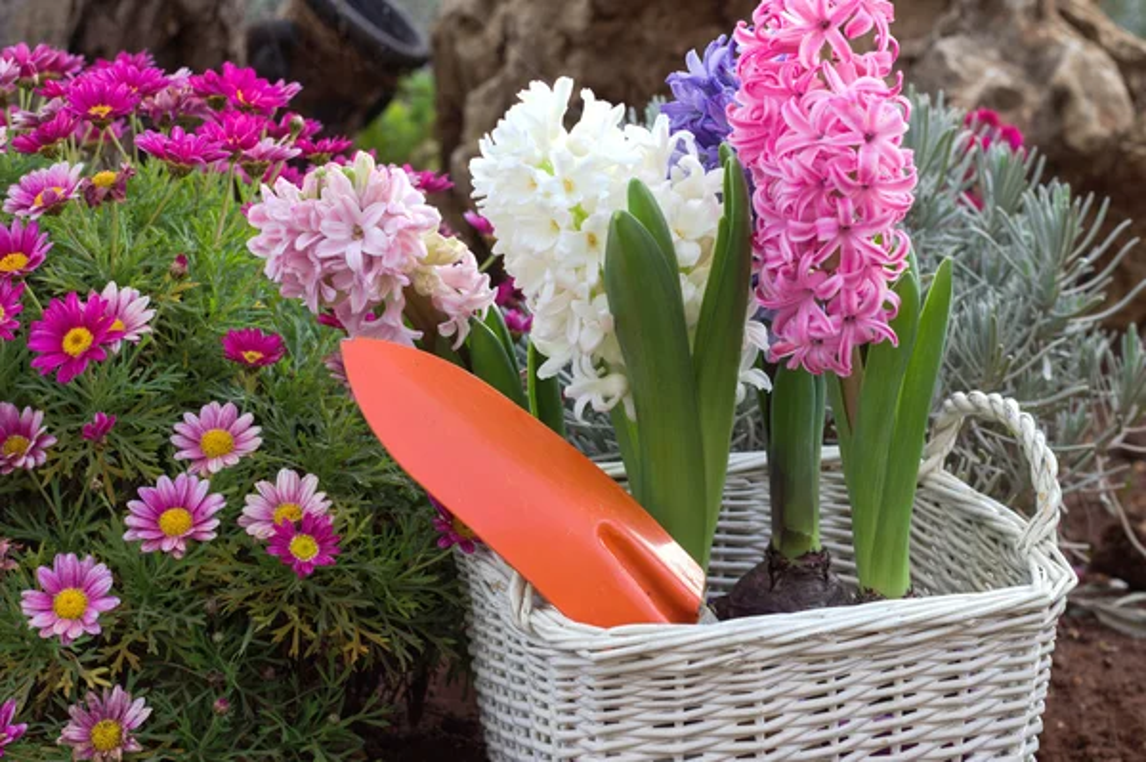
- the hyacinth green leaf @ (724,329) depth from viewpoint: 80.6 centimeters.
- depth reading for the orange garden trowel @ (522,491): 79.9 centimeters.
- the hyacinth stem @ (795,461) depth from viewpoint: 85.9 centimeters.
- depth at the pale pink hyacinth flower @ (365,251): 79.9 centimeters.
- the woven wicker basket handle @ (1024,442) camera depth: 85.6 centimeters.
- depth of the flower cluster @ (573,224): 79.0 centimeters.
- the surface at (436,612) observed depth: 92.4 centimeters.
